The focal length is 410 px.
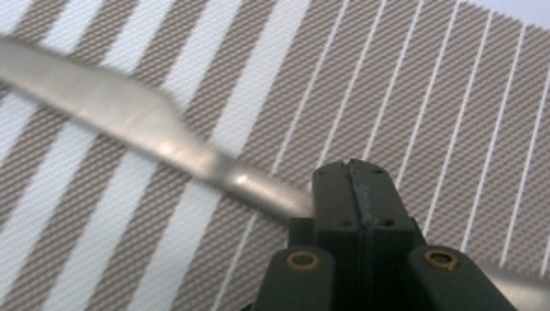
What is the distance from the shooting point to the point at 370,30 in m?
0.144

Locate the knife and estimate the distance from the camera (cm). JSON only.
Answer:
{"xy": [114, 110], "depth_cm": 13.6}

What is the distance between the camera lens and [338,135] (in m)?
0.132

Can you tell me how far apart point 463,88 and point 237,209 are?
0.285 ft

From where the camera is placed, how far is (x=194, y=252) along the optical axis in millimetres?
123

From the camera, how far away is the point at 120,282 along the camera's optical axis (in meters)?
0.121

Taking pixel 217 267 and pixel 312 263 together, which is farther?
pixel 217 267

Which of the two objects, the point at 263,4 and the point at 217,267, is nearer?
the point at 217,267

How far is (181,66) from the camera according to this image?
0.142 meters

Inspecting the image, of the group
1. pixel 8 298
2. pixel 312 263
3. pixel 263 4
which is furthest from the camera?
pixel 263 4

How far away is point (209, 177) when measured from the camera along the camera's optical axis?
129 mm

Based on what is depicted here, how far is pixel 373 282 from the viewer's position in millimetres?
76

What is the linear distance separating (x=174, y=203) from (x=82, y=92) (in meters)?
0.049

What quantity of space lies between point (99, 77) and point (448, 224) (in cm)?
12.3

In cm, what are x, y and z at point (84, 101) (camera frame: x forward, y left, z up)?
(13.8, 6.2, 1.7)

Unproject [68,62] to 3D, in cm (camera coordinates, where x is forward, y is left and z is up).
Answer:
(14.2, 6.9, 3.1)

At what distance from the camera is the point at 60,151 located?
0.439ft

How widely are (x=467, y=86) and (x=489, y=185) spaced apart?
35mm
